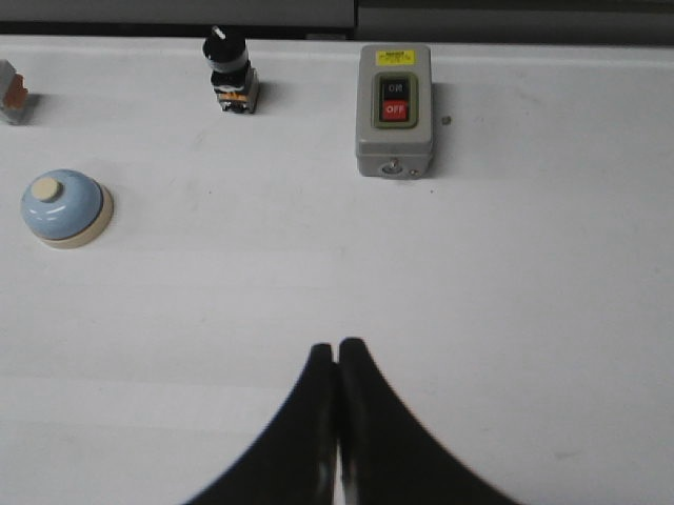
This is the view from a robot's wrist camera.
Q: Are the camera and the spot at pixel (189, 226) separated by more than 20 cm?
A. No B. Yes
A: B
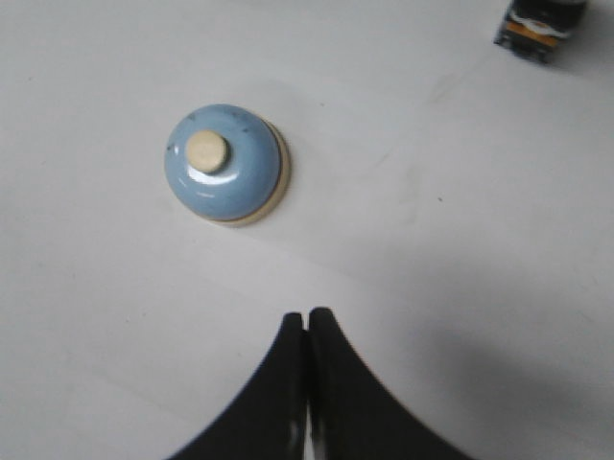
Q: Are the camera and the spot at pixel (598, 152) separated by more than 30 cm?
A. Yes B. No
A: B
